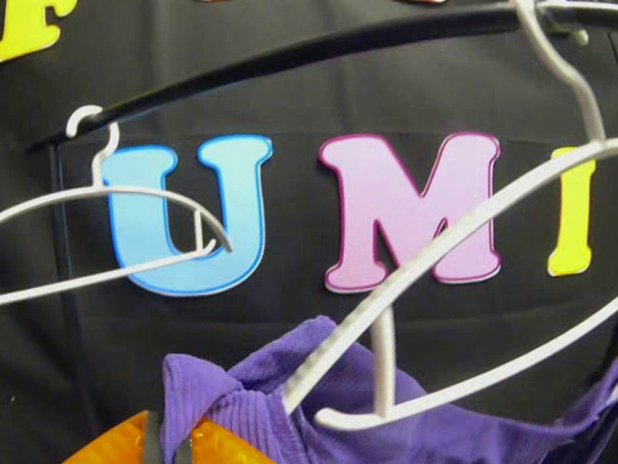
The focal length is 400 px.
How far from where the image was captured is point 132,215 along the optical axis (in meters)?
0.635

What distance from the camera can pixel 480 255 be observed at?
26.53 inches

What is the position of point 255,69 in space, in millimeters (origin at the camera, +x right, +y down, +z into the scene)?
(-28, -120, 235)

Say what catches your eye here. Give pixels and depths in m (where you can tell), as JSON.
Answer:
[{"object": "white hanger", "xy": [480, 275]}, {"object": "purple knit garment", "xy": [432, 451]}, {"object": "dark rail", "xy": [359, 37], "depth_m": 0.198}]

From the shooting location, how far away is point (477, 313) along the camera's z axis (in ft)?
2.210

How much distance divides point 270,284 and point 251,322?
0.086 meters

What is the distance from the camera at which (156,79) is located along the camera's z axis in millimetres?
639

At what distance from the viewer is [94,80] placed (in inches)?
24.32

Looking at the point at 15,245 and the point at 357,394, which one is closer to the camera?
the point at 357,394

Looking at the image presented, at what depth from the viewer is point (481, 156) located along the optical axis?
675mm

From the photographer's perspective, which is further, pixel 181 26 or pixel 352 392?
pixel 181 26

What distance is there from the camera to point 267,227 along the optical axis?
673 mm

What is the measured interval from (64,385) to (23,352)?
0.127 m

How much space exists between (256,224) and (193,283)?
161 millimetres

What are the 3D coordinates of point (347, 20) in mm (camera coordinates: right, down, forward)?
(120, -470, 680)

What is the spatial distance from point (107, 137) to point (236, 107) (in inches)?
9.72

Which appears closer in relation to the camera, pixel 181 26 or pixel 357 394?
pixel 357 394

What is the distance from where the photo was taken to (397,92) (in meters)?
0.692
